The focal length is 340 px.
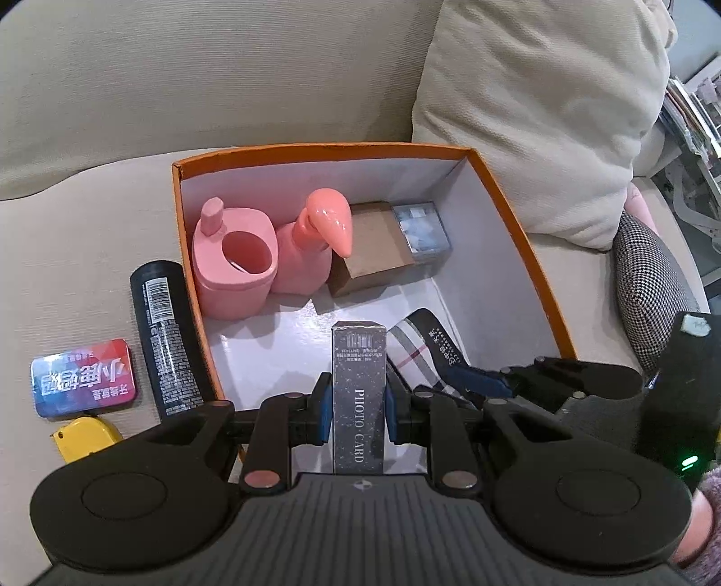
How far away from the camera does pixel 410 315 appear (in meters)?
0.273

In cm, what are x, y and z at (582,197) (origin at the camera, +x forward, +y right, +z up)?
(35.6, 28.6, 13.7)

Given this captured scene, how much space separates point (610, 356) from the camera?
38.2 cm

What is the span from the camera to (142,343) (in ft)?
0.607

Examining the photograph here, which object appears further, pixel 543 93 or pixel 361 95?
pixel 361 95

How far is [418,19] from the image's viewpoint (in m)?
0.259

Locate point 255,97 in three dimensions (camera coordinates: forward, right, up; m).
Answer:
(0.277, -0.107, 0.204)

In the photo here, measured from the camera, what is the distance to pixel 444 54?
0.255 m

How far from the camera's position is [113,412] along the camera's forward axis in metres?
0.178

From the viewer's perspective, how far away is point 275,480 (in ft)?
0.197

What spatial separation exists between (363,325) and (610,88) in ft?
1.294

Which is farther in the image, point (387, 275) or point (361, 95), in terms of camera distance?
point (361, 95)

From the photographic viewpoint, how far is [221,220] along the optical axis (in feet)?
0.553

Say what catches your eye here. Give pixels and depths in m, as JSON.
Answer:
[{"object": "orange box", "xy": [512, 220], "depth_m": 0.225}, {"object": "black can", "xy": [167, 338], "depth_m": 0.180}, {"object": "plaid case", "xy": [419, 347], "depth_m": 0.260}, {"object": "cushion", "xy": [541, 113], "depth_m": 0.279}]

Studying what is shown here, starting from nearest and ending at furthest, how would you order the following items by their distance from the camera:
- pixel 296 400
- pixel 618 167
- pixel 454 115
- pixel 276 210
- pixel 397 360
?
1. pixel 296 400
2. pixel 276 210
3. pixel 397 360
4. pixel 454 115
5. pixel 618 167

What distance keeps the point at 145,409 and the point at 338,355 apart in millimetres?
163

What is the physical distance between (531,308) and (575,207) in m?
0.240

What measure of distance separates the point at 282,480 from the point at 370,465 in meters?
0.073
